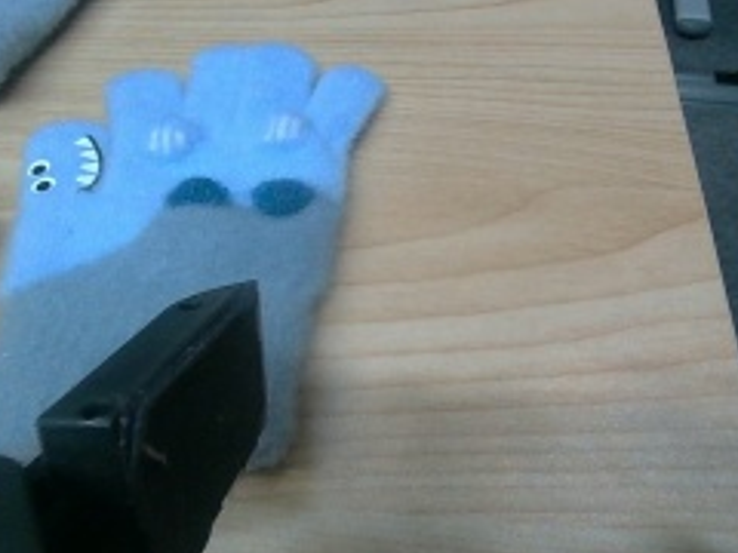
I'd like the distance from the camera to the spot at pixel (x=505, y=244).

Approximately 15.2 cm.

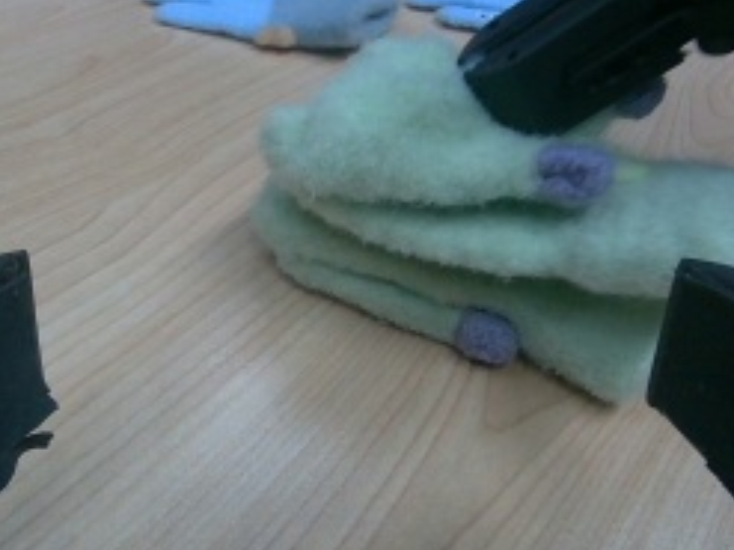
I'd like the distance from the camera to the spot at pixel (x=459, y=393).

Approximately 16.0 cm.

